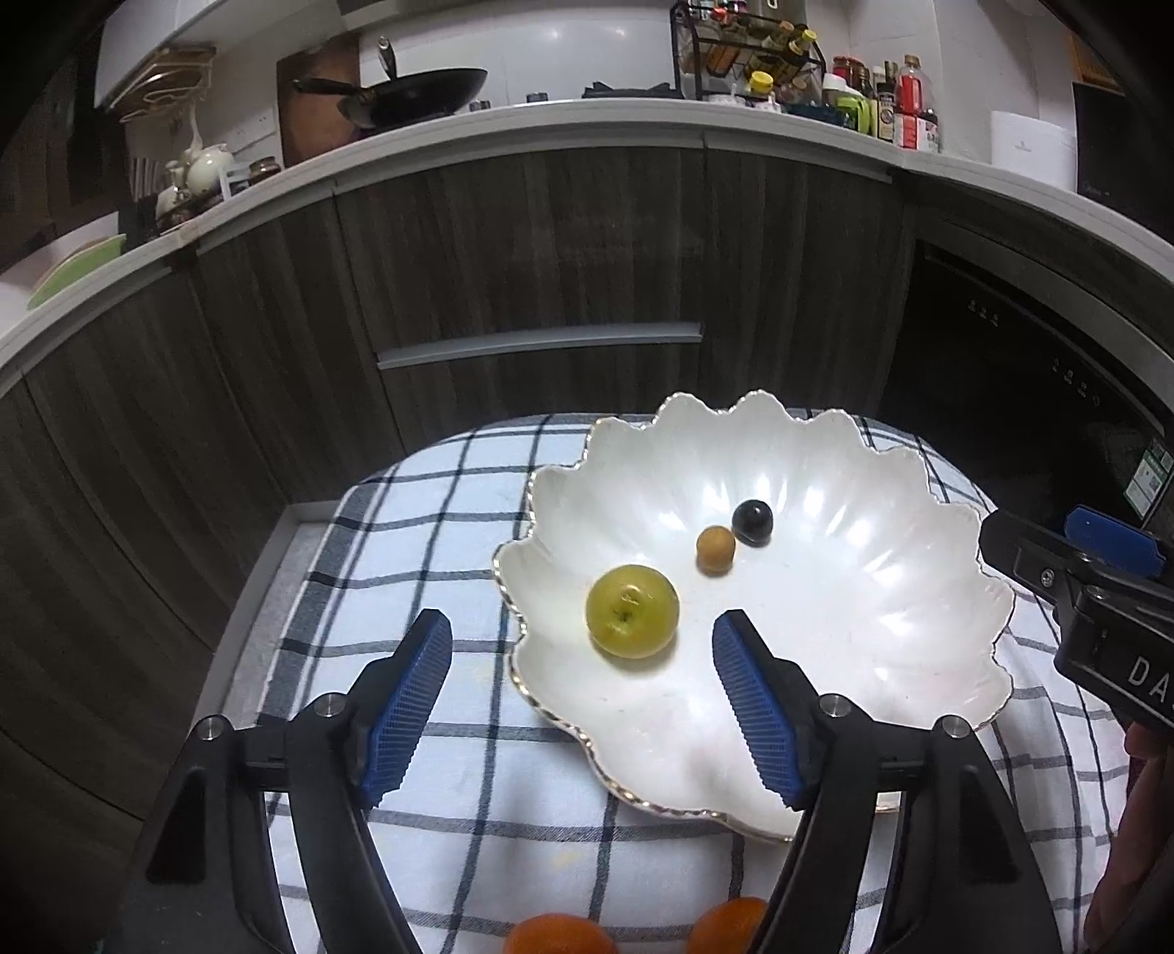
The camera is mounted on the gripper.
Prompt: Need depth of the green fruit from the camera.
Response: 21.0 centimetres

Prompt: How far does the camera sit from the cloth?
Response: 17.1 centimetres

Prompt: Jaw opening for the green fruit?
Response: 4.6 centimetres

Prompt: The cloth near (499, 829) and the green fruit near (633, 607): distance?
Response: 12.9 centimetres

